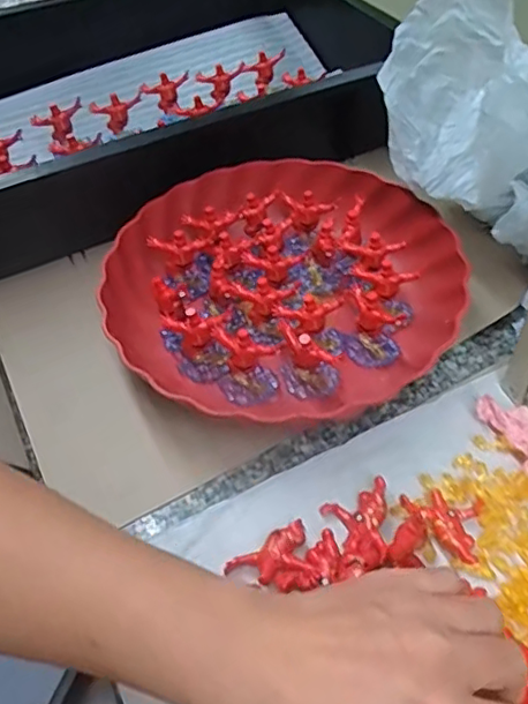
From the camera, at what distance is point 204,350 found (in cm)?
44.1

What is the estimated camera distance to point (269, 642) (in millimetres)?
252

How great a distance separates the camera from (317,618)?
0.261 m

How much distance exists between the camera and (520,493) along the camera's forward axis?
0.376 metres

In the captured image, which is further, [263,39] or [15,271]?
[263,39]

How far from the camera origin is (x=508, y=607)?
0.338 m

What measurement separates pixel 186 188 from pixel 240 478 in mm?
231

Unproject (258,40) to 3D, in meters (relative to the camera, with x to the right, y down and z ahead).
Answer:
(-0.006, -0.347, 0.693)

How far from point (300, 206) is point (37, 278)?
0.219 meters

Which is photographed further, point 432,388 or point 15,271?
point 15,271

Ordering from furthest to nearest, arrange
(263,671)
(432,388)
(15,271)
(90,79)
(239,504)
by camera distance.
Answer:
(90,79) > (15,271) > (432,388) > (239,504) > (263,671)

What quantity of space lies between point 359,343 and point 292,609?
0.703 feet

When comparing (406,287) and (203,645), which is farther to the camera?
(406,287)

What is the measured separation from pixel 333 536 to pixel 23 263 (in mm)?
317

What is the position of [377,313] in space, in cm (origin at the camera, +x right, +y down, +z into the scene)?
(7.3, -2.5, 41.5)

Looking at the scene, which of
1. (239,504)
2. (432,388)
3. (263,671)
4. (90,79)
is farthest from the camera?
(90,79)

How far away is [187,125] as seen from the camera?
470 millimetres

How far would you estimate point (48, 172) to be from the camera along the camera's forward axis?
1.469ft

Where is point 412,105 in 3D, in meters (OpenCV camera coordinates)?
(0.107, -0.177, 0.449)

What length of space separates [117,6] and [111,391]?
42.3cm

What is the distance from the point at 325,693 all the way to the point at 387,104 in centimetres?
35.9

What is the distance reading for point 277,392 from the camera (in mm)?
424

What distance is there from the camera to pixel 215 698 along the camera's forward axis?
24.3cm
